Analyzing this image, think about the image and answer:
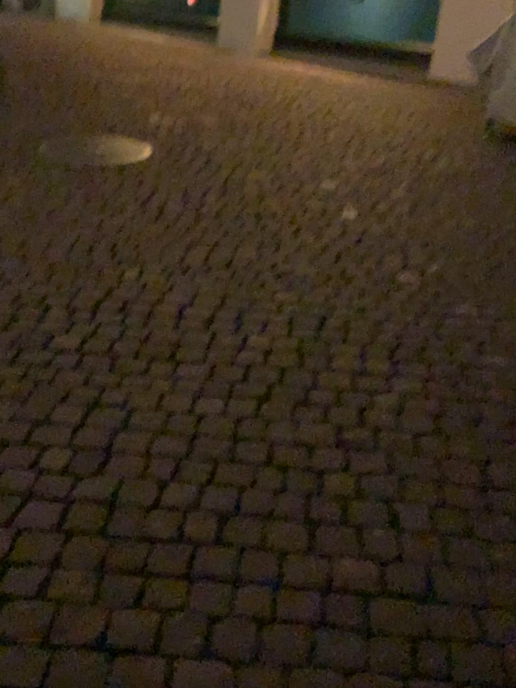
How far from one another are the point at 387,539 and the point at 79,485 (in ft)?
2.59

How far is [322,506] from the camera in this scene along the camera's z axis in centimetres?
195

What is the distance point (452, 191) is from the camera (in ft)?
14.2

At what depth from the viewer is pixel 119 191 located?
4.33 meters

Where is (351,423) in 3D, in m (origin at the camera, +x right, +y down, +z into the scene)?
(0.28, 0.24, 2.29)

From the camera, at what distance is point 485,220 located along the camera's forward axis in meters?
4.05

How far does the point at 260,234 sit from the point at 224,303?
0.85 meters

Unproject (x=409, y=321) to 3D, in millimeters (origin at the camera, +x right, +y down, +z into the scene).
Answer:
(577, -84, 2960)

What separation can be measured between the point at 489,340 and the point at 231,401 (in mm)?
1049

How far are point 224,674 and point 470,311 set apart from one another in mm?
1981

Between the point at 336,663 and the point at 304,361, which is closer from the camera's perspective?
the point at 336,663

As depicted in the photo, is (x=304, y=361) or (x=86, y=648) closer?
(x=86, y=648)

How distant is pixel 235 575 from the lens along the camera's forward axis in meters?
1.72

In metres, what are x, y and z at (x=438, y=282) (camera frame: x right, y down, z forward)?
(0.78, -0.27, 3.37)

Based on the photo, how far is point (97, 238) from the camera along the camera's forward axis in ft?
12.0

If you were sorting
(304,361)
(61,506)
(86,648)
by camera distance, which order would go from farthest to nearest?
1. (304,361)
2. (61,506)
3. (86,648)

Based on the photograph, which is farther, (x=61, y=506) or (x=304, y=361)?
(x=304, y=361)

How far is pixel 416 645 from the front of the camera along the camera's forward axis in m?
1.57

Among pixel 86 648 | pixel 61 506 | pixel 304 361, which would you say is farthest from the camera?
pixel 304 361

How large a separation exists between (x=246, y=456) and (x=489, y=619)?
770 millimetres

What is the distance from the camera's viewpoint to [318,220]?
12.9 ft

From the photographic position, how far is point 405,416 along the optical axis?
7.67ft

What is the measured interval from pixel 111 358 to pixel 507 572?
1.43 meters
